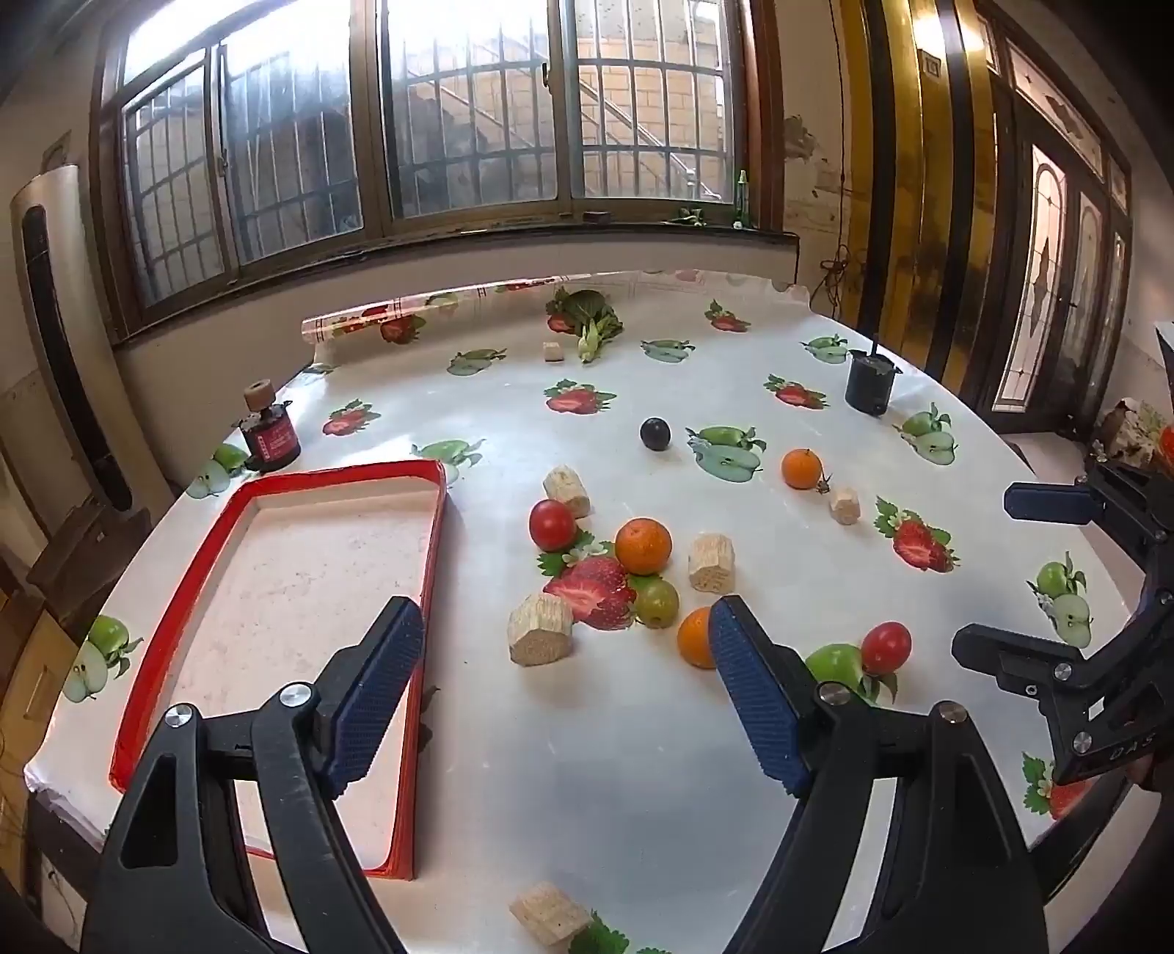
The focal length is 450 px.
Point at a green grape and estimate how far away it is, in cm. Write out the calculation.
Location: (657, 602)
Edge pixels: (656, 578), (657, 628)
Size in pixels = √((657 − 656)² + (628 − 578)²) = 50 px
True size ≈ 2.9 cm
Distance from the camera = focal length × true size / size in pixels = 450 × 2.9 / 50 = 26.1 cm
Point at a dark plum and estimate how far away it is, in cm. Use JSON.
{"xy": [655, 434], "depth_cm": 38.9}
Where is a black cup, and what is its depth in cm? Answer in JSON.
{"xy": [870, 382], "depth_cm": 42.5}
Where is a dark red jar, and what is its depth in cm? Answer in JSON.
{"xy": [272, 437], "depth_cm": 40.0}
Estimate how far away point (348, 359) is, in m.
0.644
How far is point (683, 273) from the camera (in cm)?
66.9
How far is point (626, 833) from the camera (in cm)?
15.7
